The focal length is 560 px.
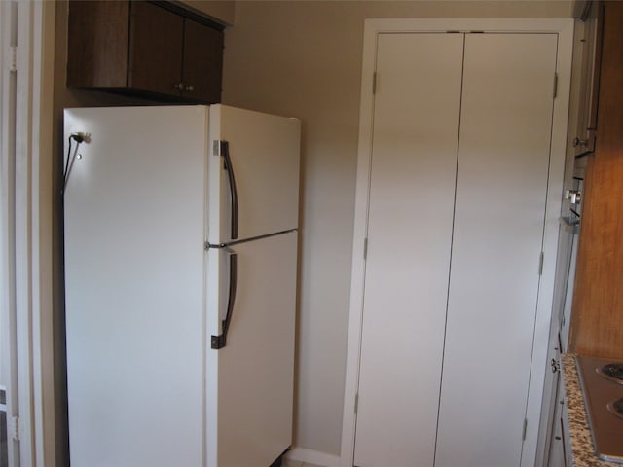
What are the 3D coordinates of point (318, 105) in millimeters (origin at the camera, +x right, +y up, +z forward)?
(36, 624, 2730)

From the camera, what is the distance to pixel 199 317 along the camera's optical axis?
6.77 feet

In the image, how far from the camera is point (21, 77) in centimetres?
209

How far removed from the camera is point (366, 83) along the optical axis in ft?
8.66

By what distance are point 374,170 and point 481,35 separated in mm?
762

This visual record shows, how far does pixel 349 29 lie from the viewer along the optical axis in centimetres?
265

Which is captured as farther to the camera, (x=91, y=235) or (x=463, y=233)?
(x=463, y=233)

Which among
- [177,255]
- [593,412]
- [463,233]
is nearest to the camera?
[593,412]

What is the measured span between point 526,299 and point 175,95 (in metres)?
1.81

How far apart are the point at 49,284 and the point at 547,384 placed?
2.10m

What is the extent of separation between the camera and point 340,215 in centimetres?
275

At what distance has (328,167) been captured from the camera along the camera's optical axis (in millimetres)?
2744

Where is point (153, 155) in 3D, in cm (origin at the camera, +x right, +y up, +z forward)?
(-58, 29, 205)

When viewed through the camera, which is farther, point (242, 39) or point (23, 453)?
point (242, 39)

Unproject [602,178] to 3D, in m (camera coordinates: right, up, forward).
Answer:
(0.89, 0.17, 1.71)

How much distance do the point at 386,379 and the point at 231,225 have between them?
1.21 m

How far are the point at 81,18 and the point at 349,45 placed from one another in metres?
1.18

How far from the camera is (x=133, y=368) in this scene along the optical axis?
7.18 feet

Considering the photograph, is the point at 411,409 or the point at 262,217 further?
the point at 411,409

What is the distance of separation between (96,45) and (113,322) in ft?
3.53

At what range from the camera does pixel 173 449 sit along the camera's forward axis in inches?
85.0

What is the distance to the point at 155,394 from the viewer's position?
7.11 ft

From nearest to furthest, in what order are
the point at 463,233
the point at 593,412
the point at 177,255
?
the point at 593,412
the point at 177,255
the point at 463,233
